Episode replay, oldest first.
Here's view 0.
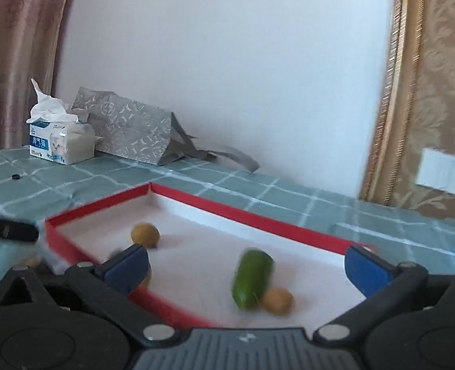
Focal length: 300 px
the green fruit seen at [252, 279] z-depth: 252 mm
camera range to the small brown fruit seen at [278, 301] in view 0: 240 mm
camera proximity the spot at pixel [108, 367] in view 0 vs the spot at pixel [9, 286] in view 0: the spot at pixel [108, 367] in view 0
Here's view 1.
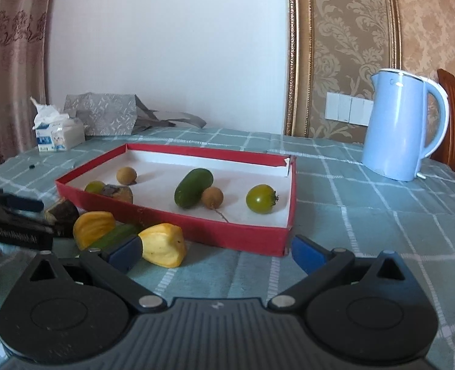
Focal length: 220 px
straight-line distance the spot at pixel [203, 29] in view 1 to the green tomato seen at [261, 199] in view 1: 743 mm
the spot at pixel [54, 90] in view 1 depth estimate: 900 mm
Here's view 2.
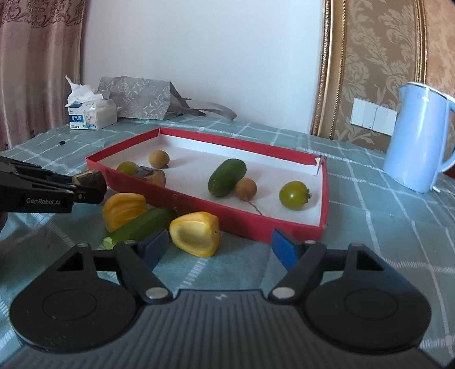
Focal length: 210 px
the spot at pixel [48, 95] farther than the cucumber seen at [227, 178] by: 509 mm
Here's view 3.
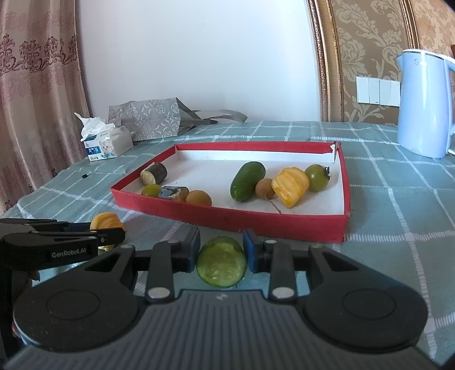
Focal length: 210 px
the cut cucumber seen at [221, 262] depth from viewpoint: 108 mm
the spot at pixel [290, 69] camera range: 676 mm
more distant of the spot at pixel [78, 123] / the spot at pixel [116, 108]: the spot at pixel [78, 123]
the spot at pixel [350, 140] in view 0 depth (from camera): 742 mm
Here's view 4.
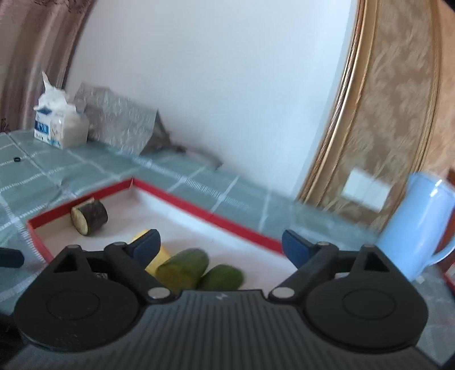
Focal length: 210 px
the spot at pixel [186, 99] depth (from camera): 730 mm
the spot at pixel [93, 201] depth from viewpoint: 215 mm
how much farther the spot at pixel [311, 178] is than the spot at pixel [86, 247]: 406 mm
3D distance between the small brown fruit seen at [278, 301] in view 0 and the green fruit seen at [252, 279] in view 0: 31 mm
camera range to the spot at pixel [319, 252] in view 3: 78 mm
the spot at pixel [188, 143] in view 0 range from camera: 699 mm
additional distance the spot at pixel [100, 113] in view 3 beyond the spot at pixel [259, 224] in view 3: 890 mm
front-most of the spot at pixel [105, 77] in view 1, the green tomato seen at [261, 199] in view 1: the green tomato seen at [261, 199] in view 1
